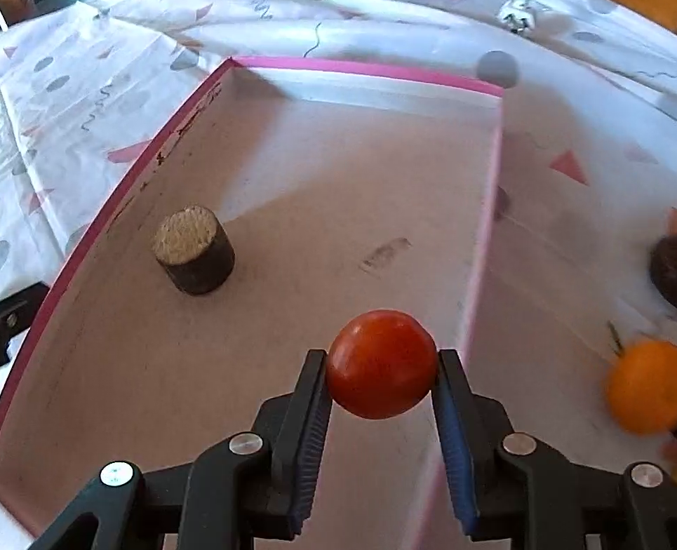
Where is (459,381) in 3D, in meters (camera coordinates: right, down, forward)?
(0.029, 0.026, 0.100)

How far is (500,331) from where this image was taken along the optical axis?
18.0cm

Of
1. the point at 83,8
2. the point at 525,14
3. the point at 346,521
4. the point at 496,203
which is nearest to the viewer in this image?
the point at 346,521

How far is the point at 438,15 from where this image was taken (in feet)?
0.922

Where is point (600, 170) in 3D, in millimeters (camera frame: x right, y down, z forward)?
(157, -62, 221)

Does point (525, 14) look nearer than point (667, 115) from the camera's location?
No

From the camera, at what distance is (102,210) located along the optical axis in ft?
0.661

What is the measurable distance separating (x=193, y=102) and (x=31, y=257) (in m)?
0.149

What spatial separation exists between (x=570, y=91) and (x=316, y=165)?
0.586ft

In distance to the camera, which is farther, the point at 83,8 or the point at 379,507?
the point at 83,8

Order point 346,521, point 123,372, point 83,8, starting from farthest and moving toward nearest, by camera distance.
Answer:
point 83,8, point 123,372, point 346,521

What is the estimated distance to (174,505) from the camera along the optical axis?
69 millimetres

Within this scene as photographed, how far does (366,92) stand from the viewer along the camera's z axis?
0.827ft

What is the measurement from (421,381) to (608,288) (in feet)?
0.452

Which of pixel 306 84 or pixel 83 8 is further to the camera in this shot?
pixel 83 8

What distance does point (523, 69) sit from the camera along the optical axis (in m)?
0.251

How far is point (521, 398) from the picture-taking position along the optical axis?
0.164 metres

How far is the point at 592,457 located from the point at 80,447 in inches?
9.00

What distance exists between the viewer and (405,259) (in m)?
0.199

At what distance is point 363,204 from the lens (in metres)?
0.218

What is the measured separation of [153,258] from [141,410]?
8.2 centimetres

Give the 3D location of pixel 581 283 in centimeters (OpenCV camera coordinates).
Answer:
(11.8, 0.5, 18.7)

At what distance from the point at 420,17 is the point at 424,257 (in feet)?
0.694
